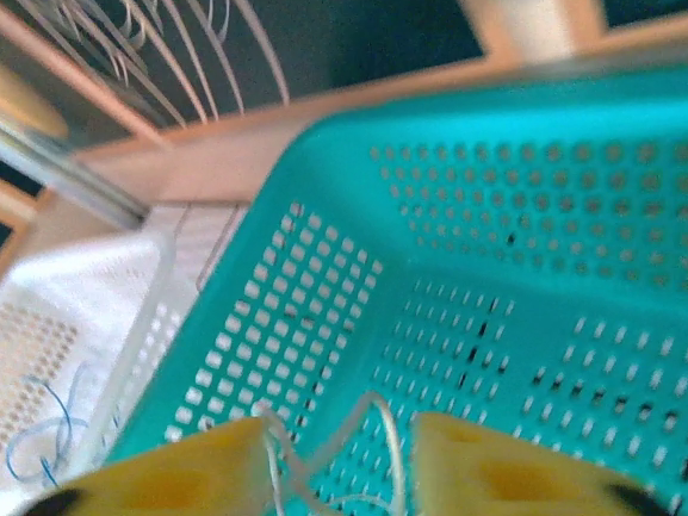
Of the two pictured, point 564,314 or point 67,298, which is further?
point 67,298

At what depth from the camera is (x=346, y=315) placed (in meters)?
0.287

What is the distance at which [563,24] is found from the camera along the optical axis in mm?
170

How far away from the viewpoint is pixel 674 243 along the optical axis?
0.186 m

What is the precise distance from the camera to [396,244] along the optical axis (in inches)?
11.68

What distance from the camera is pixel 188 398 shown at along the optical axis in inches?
9.45

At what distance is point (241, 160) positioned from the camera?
38.8 cm

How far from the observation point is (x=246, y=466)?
0.261 ft

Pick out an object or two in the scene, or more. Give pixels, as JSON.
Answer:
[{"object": "looped whitish strand", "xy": [358, 422]}]

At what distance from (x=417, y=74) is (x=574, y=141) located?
0.079 metres

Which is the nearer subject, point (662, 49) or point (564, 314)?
point (662, 49)

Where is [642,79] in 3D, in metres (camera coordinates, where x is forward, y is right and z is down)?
(0.157, 0.097, -0.058)

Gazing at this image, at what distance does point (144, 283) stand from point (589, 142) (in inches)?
13.88

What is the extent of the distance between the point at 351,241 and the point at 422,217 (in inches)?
1.78

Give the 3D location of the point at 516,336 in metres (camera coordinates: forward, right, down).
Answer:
(0.244, 0.089, 0.041)

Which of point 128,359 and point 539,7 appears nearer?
point 539,7

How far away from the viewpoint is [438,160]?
227 millimetres

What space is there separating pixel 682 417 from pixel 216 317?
21.0cm
